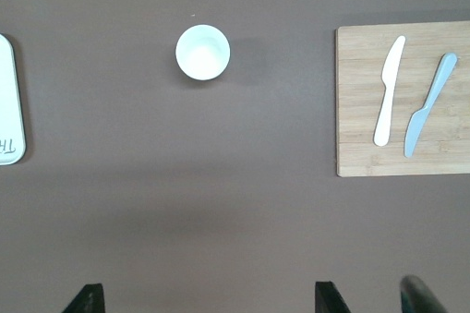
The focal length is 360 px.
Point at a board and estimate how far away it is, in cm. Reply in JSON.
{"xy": [457, 142], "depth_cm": 56.6}
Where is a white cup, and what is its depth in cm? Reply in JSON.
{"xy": [203, 50], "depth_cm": 57.5}
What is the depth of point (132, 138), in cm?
59.9
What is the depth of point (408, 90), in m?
0.56
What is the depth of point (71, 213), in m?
0.62
